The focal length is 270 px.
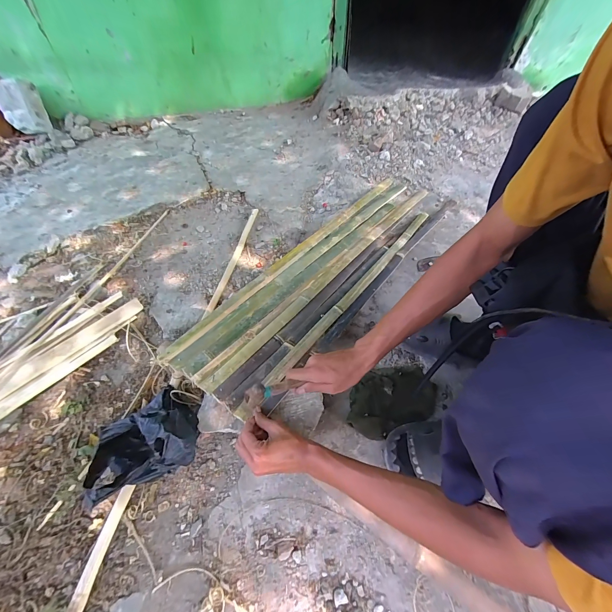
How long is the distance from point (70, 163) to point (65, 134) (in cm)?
32.2

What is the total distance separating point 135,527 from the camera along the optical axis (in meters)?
0.49

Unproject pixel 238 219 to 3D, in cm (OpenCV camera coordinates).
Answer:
(-26.1, -33.3, 104.9)

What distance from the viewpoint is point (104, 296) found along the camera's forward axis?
82.1 cm

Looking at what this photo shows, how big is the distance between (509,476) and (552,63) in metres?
2.34

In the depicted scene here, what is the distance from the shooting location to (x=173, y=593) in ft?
1.46

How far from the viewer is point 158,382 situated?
25.50 inches

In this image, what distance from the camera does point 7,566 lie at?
16.91 inches

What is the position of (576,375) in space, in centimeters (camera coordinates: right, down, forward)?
(16.0, 4.1, 16.1)

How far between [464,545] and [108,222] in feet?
4.41

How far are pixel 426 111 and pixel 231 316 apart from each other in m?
1.52

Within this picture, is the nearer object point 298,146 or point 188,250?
point 188,250

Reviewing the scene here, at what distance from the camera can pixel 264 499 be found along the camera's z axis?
514mm

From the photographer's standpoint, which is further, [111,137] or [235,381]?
[111,137]

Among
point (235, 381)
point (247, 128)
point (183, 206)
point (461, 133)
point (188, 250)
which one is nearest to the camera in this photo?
point (235, 381)

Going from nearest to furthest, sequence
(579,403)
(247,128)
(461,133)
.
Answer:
(579,403), (461,133), (247,128)

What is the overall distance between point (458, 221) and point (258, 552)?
42.95 inches

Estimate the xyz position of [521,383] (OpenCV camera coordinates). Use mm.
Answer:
(140, 50, 177)

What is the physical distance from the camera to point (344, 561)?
47.1cm

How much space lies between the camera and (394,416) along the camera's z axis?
0.57 m

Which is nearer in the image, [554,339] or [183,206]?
[554,339]

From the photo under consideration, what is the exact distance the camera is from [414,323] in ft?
1.51

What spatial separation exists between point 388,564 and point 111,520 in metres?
0.50
